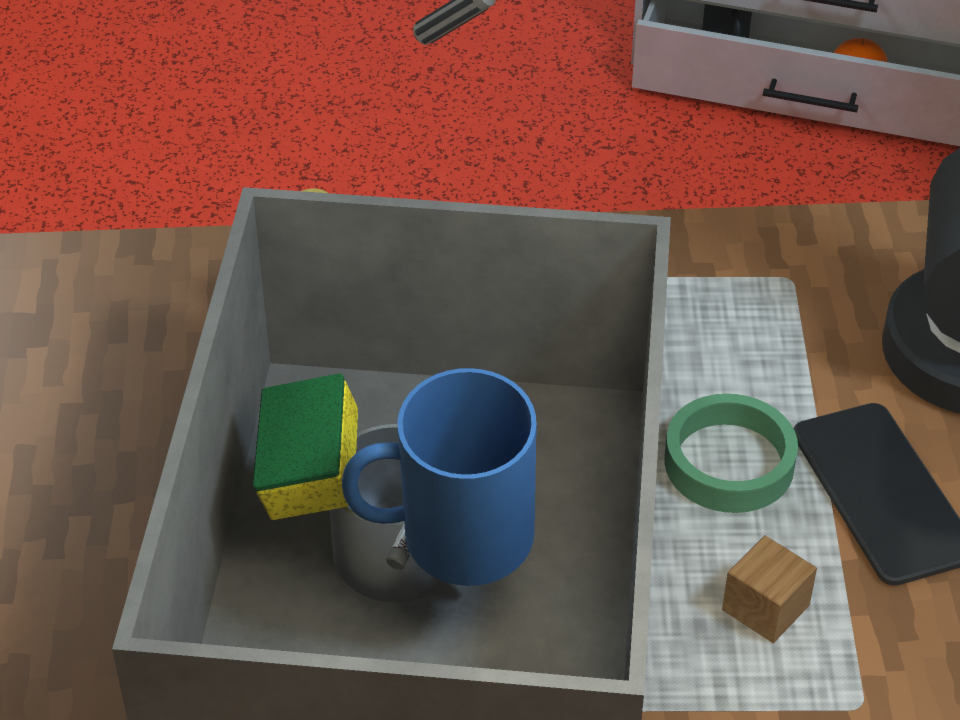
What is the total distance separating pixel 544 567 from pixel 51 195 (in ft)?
5.185

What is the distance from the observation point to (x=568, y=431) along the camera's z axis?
4.850 feet

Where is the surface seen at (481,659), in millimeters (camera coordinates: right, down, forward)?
(1, 199, 1335)

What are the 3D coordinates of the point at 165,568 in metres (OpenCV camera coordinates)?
(-0.190, 0.126, 1.217)

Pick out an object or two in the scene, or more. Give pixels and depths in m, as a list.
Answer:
- phone [882,492]: 1.431 m
- mug [460,508]: 1.200 m

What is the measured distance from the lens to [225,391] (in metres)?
1.361

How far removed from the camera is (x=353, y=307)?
1.475m

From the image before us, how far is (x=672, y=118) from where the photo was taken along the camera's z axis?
9.543 ft

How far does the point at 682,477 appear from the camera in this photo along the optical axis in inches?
56.25

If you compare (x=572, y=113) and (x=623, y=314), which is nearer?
(x=623, y=314)

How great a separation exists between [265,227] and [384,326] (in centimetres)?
12.2

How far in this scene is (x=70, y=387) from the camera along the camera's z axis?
1.513 meters

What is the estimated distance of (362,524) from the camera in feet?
4.319

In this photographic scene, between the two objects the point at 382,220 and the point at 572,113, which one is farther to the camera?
the point at 572,113

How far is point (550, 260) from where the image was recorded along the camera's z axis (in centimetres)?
142.1

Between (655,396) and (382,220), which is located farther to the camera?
(382,220)

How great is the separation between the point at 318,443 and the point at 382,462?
94 millimetres

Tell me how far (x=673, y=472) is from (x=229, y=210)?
144.1cm
